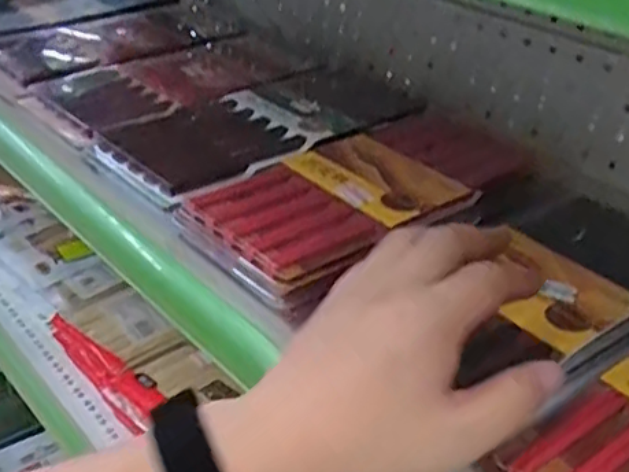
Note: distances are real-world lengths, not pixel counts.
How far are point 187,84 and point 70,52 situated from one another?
270 millimetres

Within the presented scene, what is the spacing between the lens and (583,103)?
633 millimetres

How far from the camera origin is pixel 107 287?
3.094 ft

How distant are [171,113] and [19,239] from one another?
0.54m

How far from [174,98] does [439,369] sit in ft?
1.24

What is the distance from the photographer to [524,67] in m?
0.66

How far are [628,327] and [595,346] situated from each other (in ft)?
0.10

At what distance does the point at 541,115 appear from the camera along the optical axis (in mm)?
669

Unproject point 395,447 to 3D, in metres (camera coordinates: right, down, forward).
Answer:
(0.031, 0.082, 0.300)

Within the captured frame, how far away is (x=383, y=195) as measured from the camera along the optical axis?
496mm

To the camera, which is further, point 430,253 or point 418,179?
point 418,179

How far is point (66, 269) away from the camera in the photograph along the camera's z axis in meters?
0.94

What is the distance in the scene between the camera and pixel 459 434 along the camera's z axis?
0.31 metres

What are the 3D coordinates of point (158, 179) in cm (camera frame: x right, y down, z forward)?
(-10.4, -3.8, 50.8)

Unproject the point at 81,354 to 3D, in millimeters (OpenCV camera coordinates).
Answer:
(-252, 128, 827)

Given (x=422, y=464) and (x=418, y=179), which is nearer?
(x=422, y=464)

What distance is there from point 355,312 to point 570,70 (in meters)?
0.39

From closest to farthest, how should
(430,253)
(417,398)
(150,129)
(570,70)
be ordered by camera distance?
1. (417,398)
2. (430,253)
3. (150,129)
4. (570,70)

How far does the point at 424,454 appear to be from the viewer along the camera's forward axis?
302 millimetres

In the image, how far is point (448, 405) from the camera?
0.30m

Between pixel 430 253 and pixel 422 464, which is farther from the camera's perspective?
pixel 430 253

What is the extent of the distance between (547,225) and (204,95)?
28.0 centimetres

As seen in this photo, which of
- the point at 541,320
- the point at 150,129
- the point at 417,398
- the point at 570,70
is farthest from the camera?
the point at 570,70
